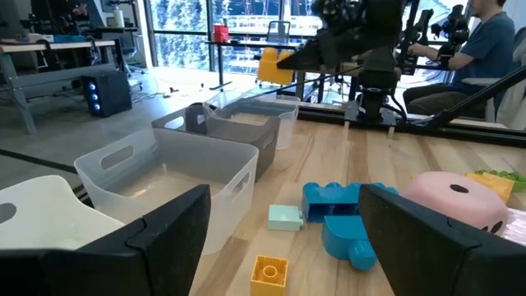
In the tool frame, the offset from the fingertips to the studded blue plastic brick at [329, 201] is 73 mm right, 123 mm down and 204 mm forward.
